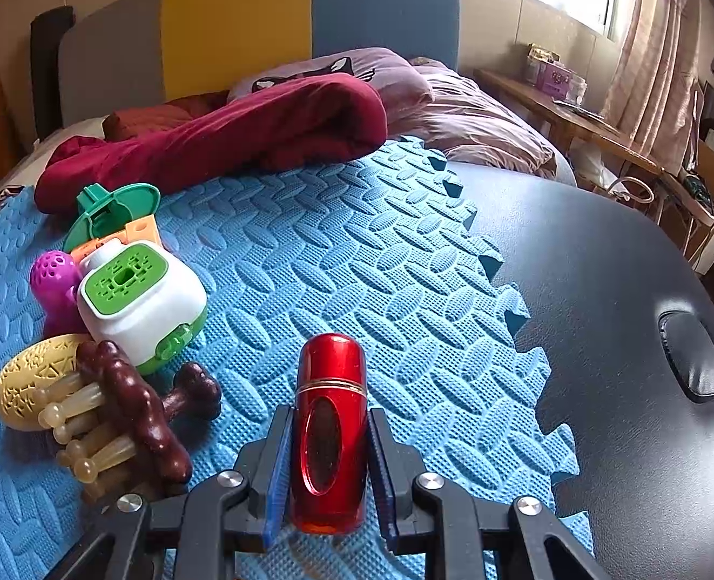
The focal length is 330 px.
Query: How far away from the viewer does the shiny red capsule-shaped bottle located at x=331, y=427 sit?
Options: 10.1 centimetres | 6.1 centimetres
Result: 10.1 centimetres
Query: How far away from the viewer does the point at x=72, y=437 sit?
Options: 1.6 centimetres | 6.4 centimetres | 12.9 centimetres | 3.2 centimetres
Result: 6.4 centimetres
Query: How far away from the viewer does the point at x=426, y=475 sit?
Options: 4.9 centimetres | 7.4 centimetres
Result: 7.4 centimetres
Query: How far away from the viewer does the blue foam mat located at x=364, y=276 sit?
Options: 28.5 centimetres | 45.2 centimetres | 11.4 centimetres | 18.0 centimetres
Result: 18.0 centimetres
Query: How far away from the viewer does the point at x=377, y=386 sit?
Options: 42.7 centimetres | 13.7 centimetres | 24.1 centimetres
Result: 13.7 centimetres
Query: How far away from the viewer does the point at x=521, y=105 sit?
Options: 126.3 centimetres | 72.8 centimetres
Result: 72.8 centimetres
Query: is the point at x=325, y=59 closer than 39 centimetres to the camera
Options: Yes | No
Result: No
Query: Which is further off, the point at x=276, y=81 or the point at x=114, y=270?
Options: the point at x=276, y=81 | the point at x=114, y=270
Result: the point at x=276, y=81
